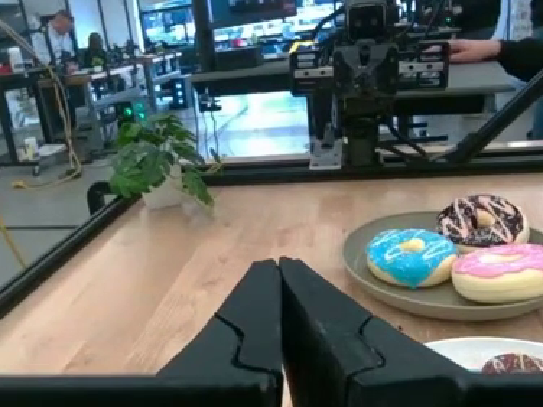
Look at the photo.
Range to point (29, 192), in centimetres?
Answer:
324.6 cm
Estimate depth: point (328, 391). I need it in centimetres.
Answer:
7.0 cm
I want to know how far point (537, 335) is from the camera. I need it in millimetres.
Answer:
380 mm
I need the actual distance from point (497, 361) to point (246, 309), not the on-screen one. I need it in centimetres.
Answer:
31.1 cm
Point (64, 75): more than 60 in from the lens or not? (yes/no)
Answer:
yes
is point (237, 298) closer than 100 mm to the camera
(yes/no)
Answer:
yes
